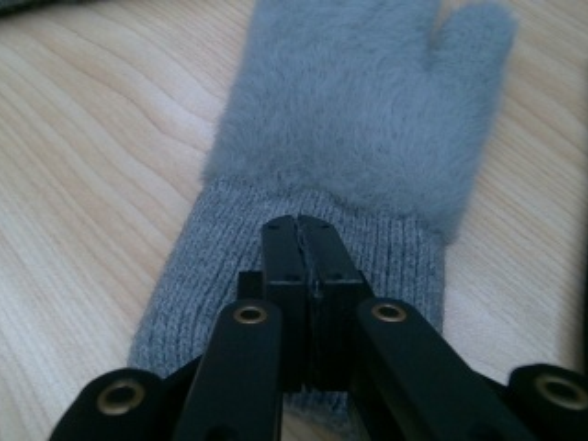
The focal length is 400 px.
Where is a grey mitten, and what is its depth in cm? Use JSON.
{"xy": [357, 124], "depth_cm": 15.6}
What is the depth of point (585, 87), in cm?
17.1
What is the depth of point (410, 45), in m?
0.173
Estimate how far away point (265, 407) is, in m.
0.050
